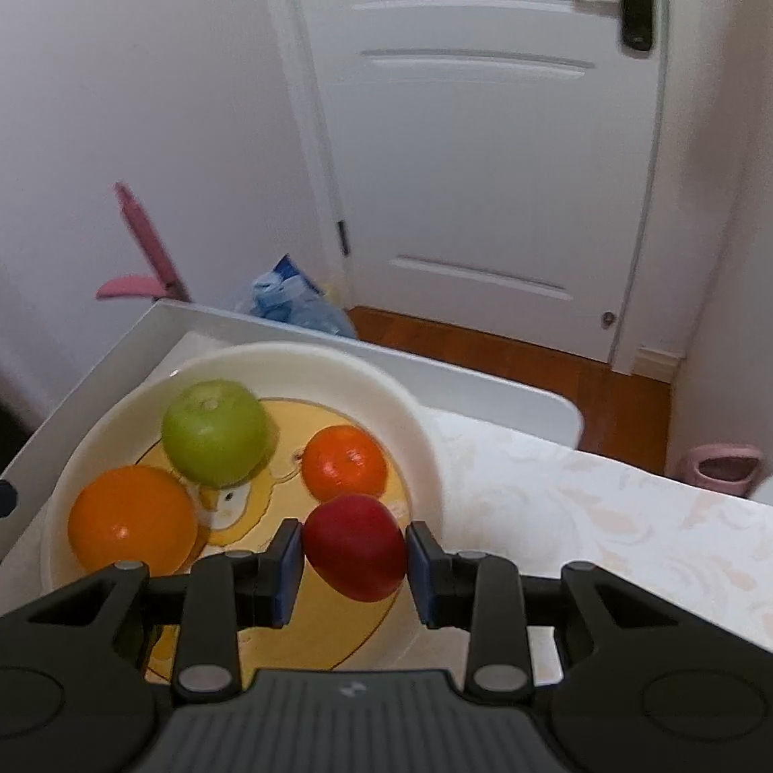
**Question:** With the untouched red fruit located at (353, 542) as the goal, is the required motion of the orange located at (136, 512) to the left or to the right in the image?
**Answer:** right

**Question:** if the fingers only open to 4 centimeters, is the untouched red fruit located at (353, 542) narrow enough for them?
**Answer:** yes

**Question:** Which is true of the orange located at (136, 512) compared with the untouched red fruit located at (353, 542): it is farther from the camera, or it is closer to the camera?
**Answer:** farther

